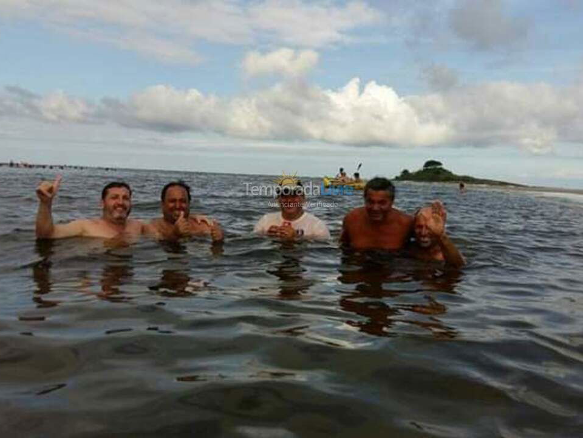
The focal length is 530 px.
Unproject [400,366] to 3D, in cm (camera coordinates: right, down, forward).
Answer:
(72, 97, 349)

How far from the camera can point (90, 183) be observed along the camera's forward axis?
33471 millimetres

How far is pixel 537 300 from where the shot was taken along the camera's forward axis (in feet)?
18.8

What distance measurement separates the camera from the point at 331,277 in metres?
6.46

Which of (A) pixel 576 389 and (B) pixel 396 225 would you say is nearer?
(A) pixel 576 389

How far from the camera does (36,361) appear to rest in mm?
3397

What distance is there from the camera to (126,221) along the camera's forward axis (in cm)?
857

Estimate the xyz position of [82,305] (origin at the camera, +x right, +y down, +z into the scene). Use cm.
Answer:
(-183, 76, 470)

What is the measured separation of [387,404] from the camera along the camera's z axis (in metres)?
2.92

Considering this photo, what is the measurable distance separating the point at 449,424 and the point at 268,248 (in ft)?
19.0

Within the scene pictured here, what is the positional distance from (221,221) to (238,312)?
8.75 m

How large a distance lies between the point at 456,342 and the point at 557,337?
99 cm

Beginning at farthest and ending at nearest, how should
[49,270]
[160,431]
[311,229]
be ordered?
1. [311,229]
2. [49,270]
3. [160,431]

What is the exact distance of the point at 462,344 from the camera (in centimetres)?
402

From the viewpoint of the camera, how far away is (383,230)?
27.9 ft

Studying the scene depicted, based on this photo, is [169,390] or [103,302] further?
[103,302]

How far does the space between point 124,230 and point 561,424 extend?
281 inches

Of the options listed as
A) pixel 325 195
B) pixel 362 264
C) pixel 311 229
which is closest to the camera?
pixel 362 264

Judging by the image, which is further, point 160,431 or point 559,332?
point 559,332

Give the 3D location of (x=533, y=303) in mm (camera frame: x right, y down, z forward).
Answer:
(2565, 898, 5584)

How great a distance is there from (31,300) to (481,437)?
398cm

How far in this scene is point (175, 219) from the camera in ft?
29.5

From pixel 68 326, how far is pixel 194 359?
1199 mm
